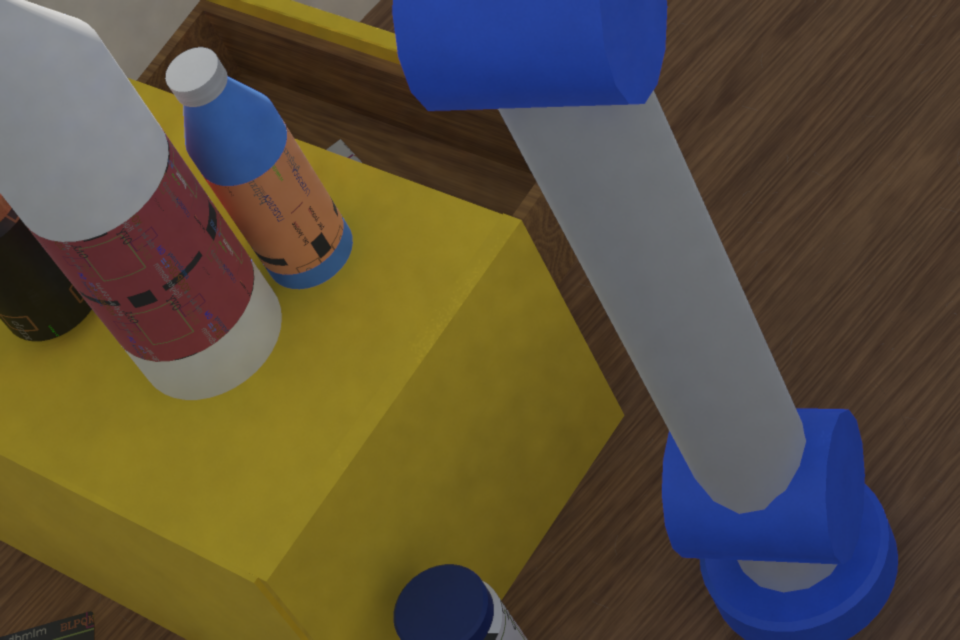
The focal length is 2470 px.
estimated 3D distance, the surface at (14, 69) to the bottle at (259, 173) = 0.18 meters
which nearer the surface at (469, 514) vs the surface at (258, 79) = The surface at (469, 514)
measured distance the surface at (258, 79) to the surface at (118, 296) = 0.38 meters
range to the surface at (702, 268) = 1.17 meters
